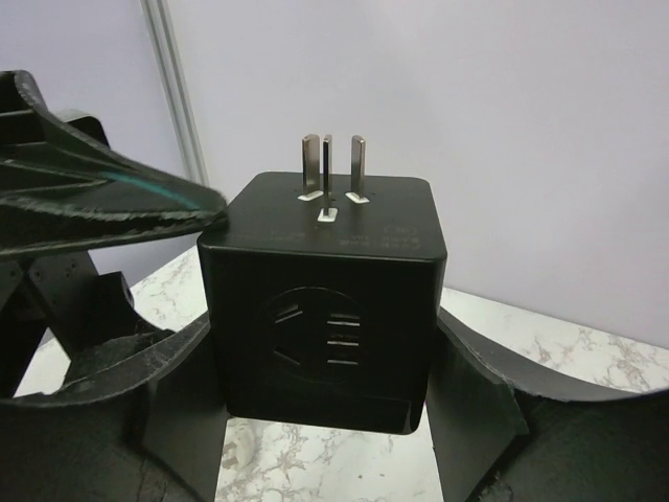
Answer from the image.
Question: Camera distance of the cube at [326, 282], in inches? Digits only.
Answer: 3.8

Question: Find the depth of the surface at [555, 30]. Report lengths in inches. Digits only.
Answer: 17.1

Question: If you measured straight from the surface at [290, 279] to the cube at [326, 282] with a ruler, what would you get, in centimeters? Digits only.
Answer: 0.9

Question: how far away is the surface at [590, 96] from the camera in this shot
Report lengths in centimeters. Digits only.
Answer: 44.7

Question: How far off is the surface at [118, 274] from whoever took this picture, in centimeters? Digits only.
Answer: 21.5

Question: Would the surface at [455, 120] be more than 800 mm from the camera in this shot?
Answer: no

